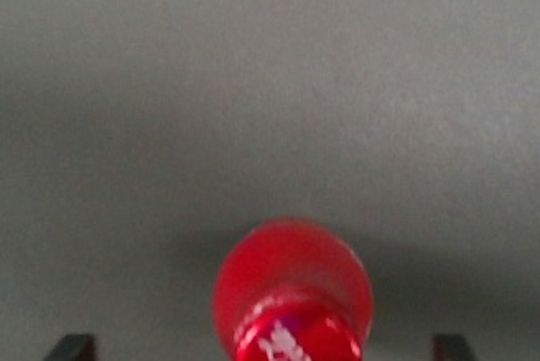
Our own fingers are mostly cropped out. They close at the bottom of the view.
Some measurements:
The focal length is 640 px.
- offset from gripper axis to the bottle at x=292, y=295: right 8 mm; up 3 mm
